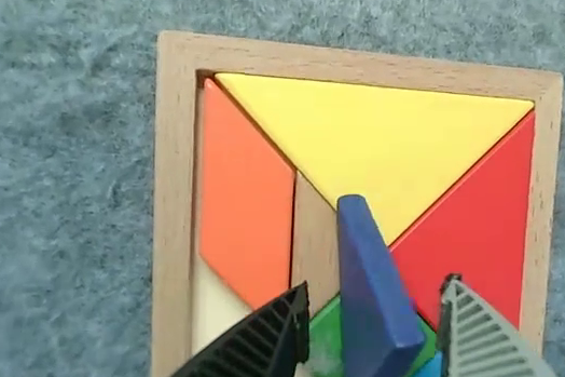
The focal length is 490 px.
If the red triangle at (478, 232) were spun around to face directly away from the big yellow triangle at (385, 142), which side of the picture would it be facing, right or left? -> Right
If the goal is to get the big yellow triangle at (385, 142) nearer the photo's vertical midline, should I tap its right or left side? -> Right
Which half of the photo, right or left, would you crop off to get rid of the red triangle at (478, 232)? -> Right
